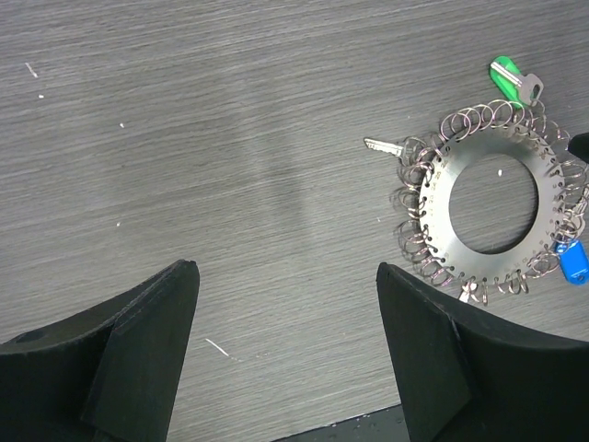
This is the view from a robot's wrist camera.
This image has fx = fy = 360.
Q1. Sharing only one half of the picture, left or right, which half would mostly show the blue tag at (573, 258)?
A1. Right.

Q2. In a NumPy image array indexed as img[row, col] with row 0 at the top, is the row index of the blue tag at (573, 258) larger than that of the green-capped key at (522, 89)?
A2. Yes.

